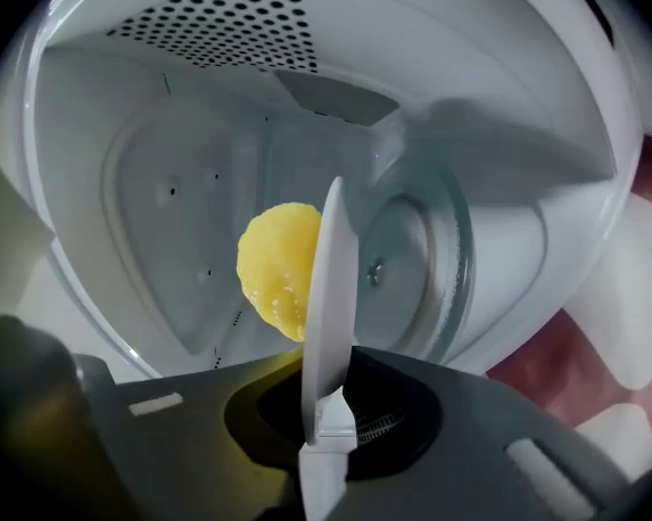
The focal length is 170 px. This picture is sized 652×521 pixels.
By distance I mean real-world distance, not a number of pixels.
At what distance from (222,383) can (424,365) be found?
3.50 inches

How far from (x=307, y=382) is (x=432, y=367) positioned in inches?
2.28

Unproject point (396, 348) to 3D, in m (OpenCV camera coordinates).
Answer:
(0.055, 0.070, 0.120)

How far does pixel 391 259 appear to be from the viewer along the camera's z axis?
0.152 meters

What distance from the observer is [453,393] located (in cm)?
4.5

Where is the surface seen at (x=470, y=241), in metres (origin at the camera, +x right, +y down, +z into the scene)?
(0.071, -0.009, 0.069)

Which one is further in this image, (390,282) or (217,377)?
(390,282)

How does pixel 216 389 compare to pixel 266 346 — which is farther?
pixel 266 346

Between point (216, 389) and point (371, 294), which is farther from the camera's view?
point (371, 294)

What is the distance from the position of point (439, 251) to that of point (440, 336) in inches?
1.97

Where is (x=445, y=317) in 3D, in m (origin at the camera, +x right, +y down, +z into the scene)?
(0.066, 0.032, 0.081)

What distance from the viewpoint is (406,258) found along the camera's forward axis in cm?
12.8

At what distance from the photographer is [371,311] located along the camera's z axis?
0.177 meters

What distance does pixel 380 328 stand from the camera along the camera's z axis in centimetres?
14.9

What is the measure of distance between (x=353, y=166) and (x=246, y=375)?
0.805 feet

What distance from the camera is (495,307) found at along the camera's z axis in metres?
0.055

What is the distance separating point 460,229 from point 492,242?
0.073 ft

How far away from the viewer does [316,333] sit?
0.068m

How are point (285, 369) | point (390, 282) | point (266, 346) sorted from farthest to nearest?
point (266, 346) → point (390, 282) → point (285, 369)

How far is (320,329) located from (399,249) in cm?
10.5

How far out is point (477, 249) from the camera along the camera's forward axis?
64 mm

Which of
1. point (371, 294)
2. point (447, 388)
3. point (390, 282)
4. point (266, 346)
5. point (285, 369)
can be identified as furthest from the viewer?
point (266, 346)

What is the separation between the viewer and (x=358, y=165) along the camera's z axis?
0.213 m
